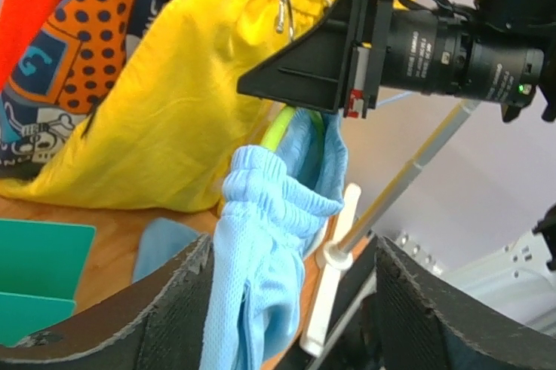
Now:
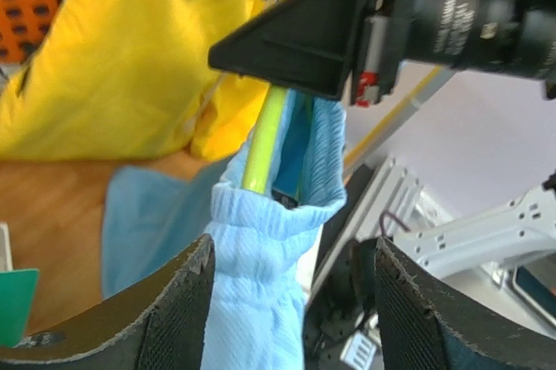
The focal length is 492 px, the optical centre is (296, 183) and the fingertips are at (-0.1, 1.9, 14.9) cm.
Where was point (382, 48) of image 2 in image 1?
[366, 70]
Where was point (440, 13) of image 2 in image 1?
[408, 45]
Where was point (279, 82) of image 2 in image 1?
[289, 102]
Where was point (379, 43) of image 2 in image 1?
[363, 66]
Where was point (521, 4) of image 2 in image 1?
[467, 39]
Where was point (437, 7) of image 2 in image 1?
[405, 39]
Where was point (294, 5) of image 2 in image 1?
[301, 43]
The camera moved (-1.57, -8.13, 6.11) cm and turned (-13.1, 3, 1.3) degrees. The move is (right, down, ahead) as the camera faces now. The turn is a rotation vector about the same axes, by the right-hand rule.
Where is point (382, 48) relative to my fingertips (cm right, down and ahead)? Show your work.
Match in image 1: (366, 70)
Lens distortion: small
With the camera's turn undone = (366, 70) rotated by (13.1, -3, -1.3) degrees = (340, -58)
Disparity in y = -58 - 48 = -106 px
Pixels from centre = -58 - 183 = -241 px
Depth = (focal length × move down - pixels from centre × move ahead) / disparity = (492 × (-8.13) - (-241) × 6.11) / (-106) = (-3999.96 - (-1472.51)) / (-106) = -2527.45 / (-106) = 23.8 cm
Right of the camera = (x - centre x) × depth / focal length = (382 - 296) × 23.8 / 492 = 4.2 cm
Down from the camera = (y - centre y) × depth / focal length = (48 - 183) × 23.8 / 492 = -6.5 cm
From the fingertips = (right, down, depth) - fingertips = (4.2, -6.5, 23.8) - (-0.1, 1.9, 14.9) = (4.3, -8.4, 8.9) cm
Between the fingers? no
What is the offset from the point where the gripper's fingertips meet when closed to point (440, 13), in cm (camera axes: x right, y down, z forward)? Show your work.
Match in image 1: (408, 45)
Lens distortion: small
With the camera's turn undone = (408, 45) rotated by (13.1, -3, -1.3) degrees = (386, -87)
Disparity in y = -87 - 13 = -100 px
Pixels from centre = -87 - 183 = -270 px
Depth = (focal length × move down - pixels from centre × move ahead) / disparity = (492 × (-8.13) - (-270) × 6.11) / (-100) = (-3999.96 - (-1649.7)) / (-100) = -2350.26 / (-100) = 23.5 cm
Right of the camera = (x - centre x) × depth / focal length = (440 - 296) × 23.5 / 492 = 6.9 cm
Down from the camera = (y - centre y) × depth / focal length = (13 - 183) × 23.5 / 492 = -8.1 cm
From the fingertips = (right, down, depth) - fingertips = (6.9, -8.1, 23.5) - (-0.1, 1.9, 14.9) = (7.0, -10.0, 8.6) cm
Between the fingers? no
